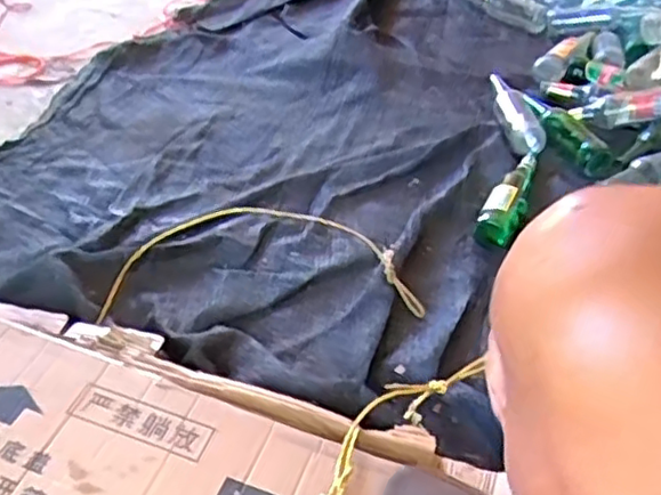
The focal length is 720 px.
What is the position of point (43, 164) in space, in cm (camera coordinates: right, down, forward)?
(-55.9, -16.2, 141.8)

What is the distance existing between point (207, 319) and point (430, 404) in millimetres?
359

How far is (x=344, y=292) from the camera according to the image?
1152 mm

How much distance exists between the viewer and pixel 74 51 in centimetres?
176.8

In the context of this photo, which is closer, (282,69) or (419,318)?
(419,318)

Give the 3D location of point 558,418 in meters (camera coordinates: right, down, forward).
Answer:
(0.094, 0.070, 0.293)

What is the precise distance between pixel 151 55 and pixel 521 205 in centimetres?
98.8

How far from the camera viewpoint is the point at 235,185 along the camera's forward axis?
1.382m

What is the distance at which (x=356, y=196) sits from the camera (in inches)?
53.46

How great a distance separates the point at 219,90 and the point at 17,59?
52.2 centimetres

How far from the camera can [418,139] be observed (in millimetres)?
1500

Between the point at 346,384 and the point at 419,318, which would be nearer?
the point at 346,384

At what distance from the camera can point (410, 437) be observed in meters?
0.896

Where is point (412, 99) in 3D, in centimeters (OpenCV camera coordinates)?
(18.4, -33.1, 160.7)

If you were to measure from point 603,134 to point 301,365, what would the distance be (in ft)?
3.036

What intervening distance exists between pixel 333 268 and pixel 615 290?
0.925 m

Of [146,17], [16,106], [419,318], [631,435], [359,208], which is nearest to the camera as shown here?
[631,435]

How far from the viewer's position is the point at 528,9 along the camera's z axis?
201.4 centimetres

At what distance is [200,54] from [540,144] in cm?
86.0

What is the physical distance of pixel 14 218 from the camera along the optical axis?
1.306m

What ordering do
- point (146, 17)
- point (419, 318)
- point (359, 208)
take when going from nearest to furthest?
point (419, 318)
point (359, 208)
point (146, 17)

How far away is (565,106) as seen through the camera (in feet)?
5.219
